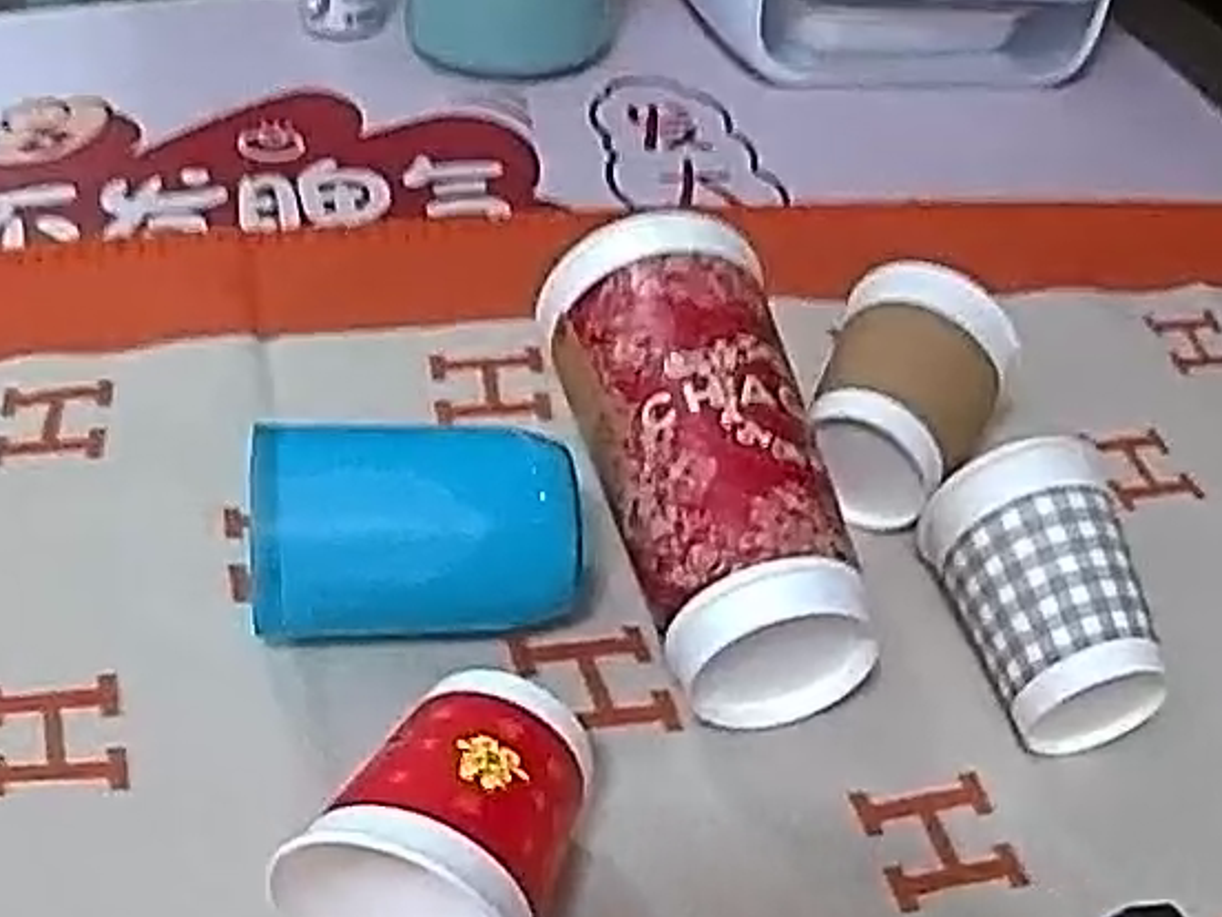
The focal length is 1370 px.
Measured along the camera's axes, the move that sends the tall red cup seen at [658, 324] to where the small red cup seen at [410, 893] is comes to 7.8 cm to the left, 16.4 cm down and 11.2 cm back.
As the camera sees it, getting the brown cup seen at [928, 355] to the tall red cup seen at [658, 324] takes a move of 10.5 cm to the left, 0.5 cm up and 2.6 cm back.
